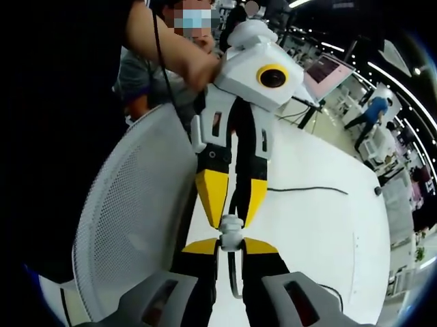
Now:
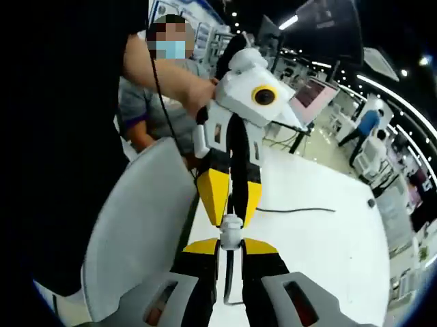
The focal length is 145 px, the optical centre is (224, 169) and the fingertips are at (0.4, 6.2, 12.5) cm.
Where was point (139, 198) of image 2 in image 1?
[134, 177]
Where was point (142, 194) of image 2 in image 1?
[137, 171]
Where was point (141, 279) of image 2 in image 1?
[140, 277]
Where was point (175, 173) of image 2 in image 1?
[176, 146]
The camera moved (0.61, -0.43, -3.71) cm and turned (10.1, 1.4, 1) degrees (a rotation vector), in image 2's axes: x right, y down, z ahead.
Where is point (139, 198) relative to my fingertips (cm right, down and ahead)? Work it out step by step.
Match in image 1: (134, 177)
Lens distortion: significant, but it mostly cancels in the depth
Corrected for the turn = (134, 177) rotated by (-10.1, -1.4, -1) degrees = (127, 205)
Shift in x = 127 - 139 = -12 px
Pixels from centre = 127 - 224 = -97 px
Depth = (focal length · move right - pixels from centre · move ahead) / shift = (145 · 0.61 - (-97) · (-3.71)) / (-12) = (88.45 - 359.87) / (-12) = -271.42 / (-12) = 22.6 cm
Right of the camera ≈ -15.4 cm
Down from the camera ≈ 5.4 cm
From the fingertips = (right, down, depth) - fingertips = (-15.4, 5.4, 22.6) - (0.4, 6.2, 12.5) = (-15.8, -0.8, 10.1) cm
Would the fingertips close on that exact spot? no
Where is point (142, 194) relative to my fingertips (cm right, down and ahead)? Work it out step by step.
Match in image 1: (137, 171)
Lens distortion: significant, but it mostly cancels in the depth
Corrected for the turn = (137, 171) rotated by (-10.1, -1.4, -1) degrees = (131, 199)
Shift in x = 131 - 142 = -11 px
Pixels from centre = 131 - 224 = -93 px
Depth = (focal length · move right - pixels from centre · move ahead) / shift = (145 · 0.61 - (-93) · (-3.71)) / (-11) = (88.45 - 345.03) / (-11) = -256.58 / (-11) = 23.3 cm
Right of the camera ≈ -15.2 cm
Down from the camera ≈ 4.7 cm
From the fingertips = (right, down, depth) - fingertips = (-15.2, 4.7, 23.3) - (0.4, 6.2, 12.5) = (-15.6, -1.5, 10.8) cm
Would the fingertips close on that exact spot? no
